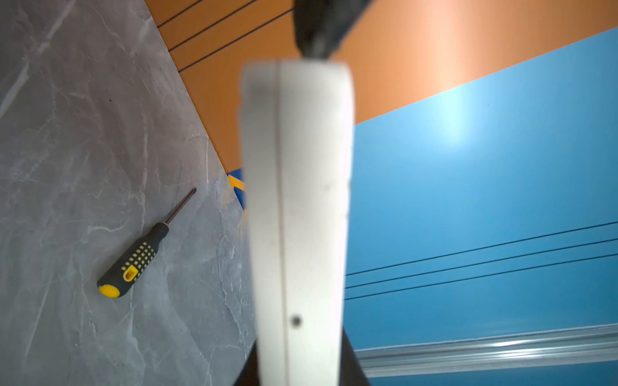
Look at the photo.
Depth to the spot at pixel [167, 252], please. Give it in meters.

0.297 m

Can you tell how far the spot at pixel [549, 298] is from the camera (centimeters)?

48.0 cm

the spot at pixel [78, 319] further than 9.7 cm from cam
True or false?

true

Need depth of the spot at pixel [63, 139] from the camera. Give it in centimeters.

22.2 cm

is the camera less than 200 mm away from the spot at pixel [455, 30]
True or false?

false

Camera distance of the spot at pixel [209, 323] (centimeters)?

33.3 cm

